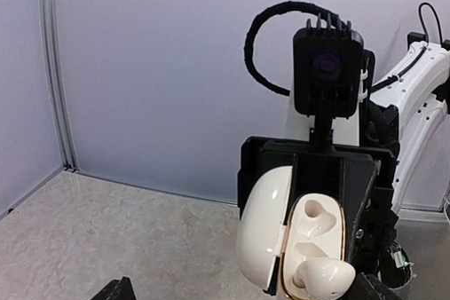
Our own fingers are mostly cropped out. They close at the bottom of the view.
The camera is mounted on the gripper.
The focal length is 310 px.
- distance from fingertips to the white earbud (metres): 0.03
